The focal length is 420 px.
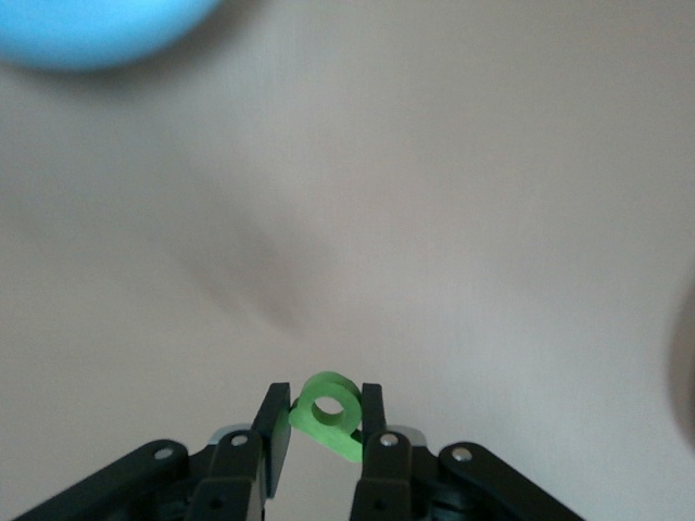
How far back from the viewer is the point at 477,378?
0.811 feet

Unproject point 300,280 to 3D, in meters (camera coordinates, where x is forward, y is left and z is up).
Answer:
(0.234, 0.028, -0.009)

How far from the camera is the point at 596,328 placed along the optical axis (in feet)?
0.813

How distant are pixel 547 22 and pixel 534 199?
94 millimetres

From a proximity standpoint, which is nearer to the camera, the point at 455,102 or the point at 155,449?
the point at 155,449

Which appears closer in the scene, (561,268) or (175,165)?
(175,165)

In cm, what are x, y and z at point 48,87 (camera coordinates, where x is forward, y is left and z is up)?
(21.2, 15.4, 9.0)

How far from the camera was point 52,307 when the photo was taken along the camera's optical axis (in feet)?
0.744

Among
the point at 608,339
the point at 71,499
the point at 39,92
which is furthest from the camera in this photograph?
the point at 608,339

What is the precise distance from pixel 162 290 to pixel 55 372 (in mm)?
76

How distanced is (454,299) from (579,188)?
0.309ft

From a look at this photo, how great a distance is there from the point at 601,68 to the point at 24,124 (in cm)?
30.7

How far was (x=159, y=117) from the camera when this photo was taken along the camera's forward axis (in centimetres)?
21.7

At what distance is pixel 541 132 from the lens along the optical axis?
0.758 ft

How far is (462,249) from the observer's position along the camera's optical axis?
0.776 feet

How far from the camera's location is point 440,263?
0.237 metres

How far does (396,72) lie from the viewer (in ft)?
0.729

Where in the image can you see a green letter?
(328, 410)
